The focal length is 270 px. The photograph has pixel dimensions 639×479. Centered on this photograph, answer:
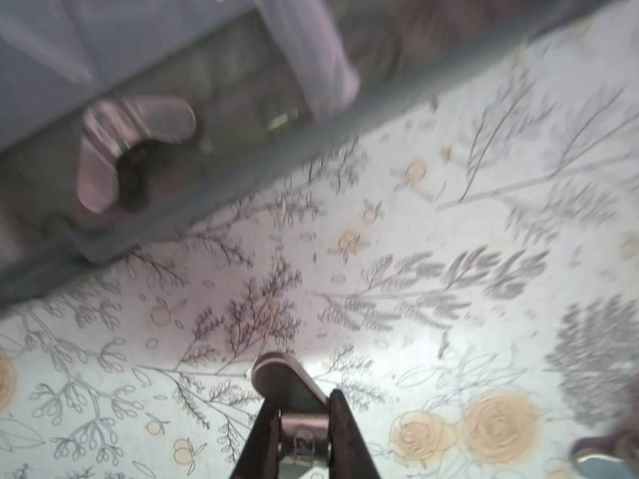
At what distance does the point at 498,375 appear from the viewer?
0.132 metres

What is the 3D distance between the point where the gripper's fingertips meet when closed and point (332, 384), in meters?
0.039

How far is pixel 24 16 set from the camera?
0.350 ft

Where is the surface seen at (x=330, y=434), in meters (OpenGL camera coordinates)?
(0.003, -0.053, -0.077)

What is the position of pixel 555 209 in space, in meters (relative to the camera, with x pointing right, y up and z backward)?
(0.105, 0.012, -0.126)

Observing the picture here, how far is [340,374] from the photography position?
129 mm

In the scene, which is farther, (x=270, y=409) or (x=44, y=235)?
(x=44, y=235)

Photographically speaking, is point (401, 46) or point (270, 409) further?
point (401, 46)

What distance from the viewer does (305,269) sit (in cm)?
12.4

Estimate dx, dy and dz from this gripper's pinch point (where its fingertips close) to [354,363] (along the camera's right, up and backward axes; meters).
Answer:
(0.021, -0.003, -0.035)

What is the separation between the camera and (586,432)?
136mm

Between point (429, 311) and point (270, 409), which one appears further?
point (429, 311)

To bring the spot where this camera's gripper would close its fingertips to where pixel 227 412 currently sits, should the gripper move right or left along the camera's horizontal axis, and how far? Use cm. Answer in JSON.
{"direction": "left", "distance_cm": 4.1}

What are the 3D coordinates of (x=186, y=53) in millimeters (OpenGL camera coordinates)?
(-55, 72, -111)

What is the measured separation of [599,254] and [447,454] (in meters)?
0.114

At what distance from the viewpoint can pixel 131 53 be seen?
4.33 inches

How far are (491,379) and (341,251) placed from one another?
9.4 cm

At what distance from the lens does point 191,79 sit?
0.112 m

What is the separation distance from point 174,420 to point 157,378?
2.2cm

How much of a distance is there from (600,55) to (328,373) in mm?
175

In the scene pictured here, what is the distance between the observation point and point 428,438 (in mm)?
134

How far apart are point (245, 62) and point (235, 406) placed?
147 mm

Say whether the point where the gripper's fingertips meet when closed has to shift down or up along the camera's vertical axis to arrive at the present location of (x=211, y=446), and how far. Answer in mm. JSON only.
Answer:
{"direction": "down", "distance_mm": 44}

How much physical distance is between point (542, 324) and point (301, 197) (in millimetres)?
126

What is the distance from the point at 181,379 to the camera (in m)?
0.125
